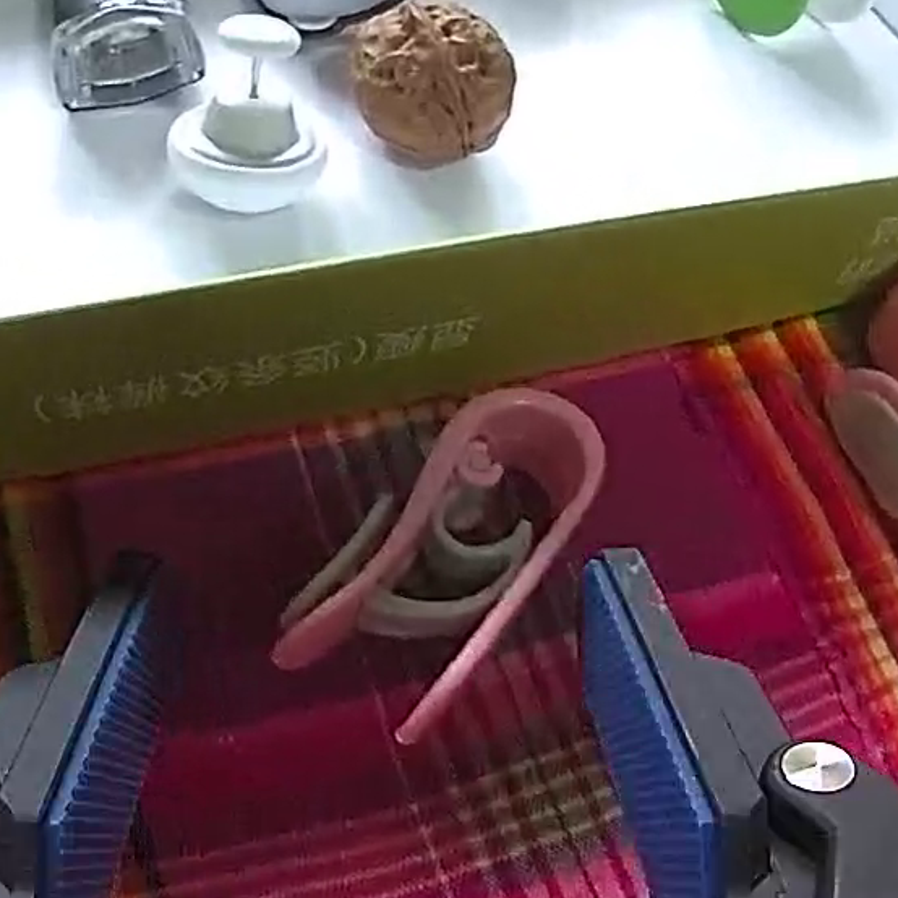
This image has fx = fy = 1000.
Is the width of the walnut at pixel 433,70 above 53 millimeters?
No

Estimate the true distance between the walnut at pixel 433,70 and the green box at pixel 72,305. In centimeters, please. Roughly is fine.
8 centimeters

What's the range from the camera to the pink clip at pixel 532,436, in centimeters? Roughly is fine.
13 centimeters

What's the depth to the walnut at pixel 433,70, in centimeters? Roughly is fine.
16 centimeters

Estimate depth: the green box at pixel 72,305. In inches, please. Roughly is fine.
4 inches

